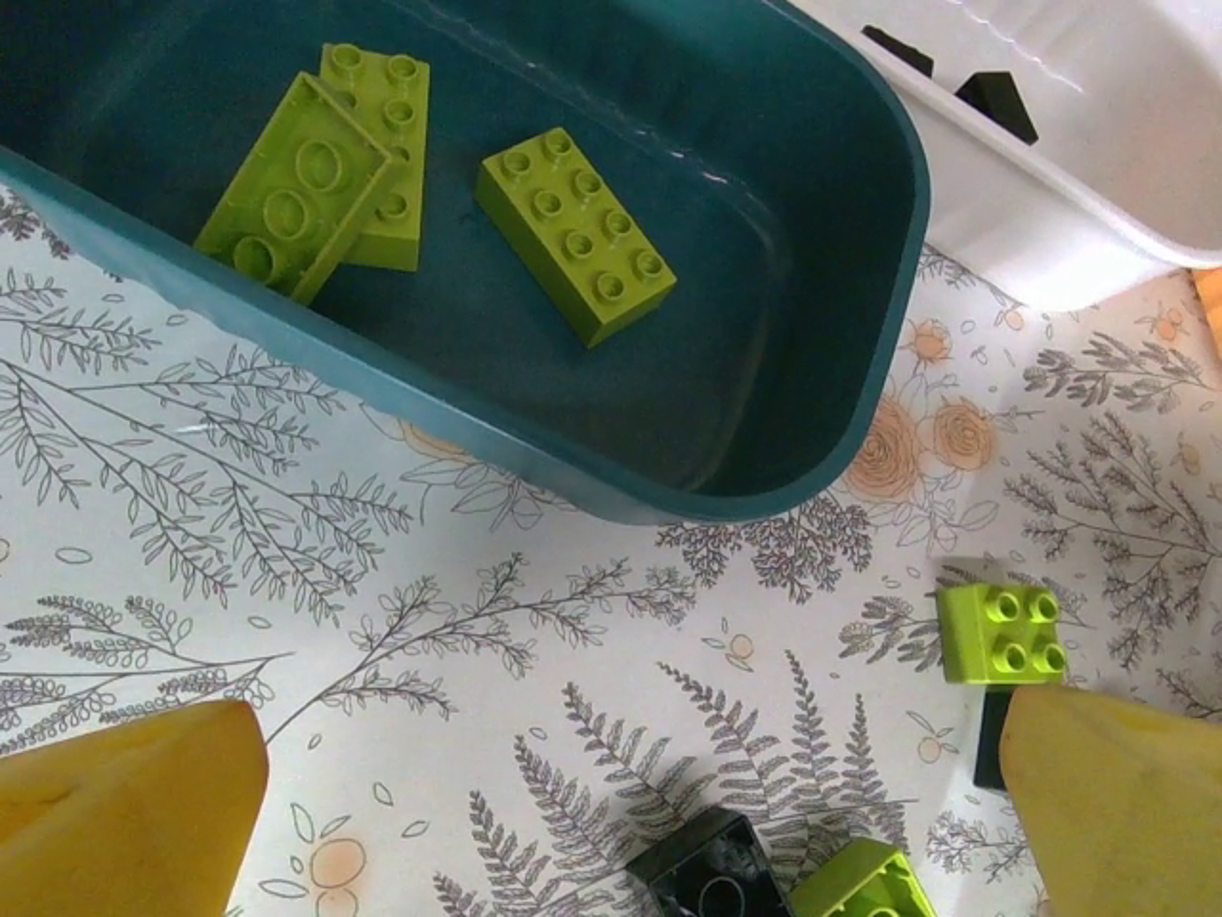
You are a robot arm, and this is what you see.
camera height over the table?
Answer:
8.5 inches
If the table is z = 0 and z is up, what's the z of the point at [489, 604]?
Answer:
0.0 inches
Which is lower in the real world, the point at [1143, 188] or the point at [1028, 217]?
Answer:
The point at [1143, 188]
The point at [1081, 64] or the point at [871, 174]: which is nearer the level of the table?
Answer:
The point at [1081, 64]
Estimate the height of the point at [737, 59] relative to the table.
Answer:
1.8 inches
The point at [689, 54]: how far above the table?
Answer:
1.5 inches
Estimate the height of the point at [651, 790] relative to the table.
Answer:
0.0 inches
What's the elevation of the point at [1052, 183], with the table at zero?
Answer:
2.5 inches
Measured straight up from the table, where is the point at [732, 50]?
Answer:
1.9 inches
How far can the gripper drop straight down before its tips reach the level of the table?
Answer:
4.8 inches
